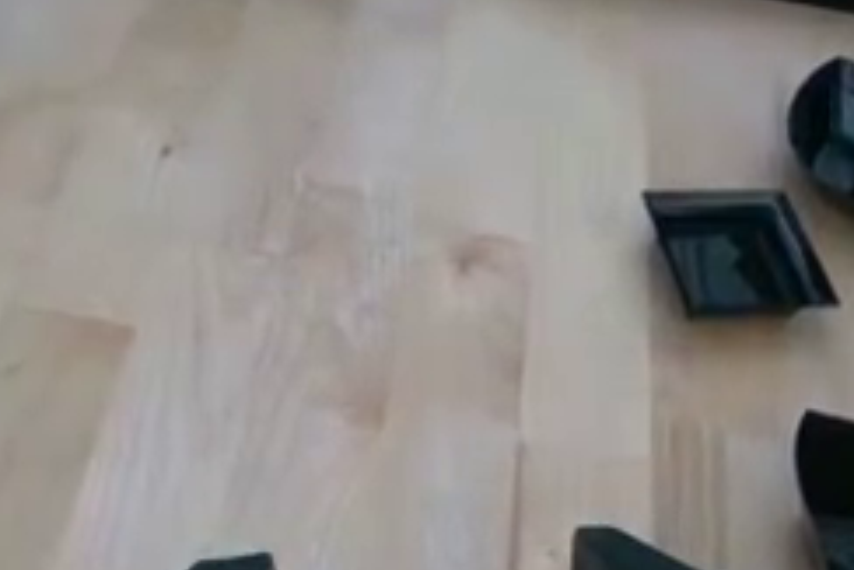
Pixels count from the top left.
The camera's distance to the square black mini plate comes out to 0.443m.
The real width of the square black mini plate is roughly 0.058m.
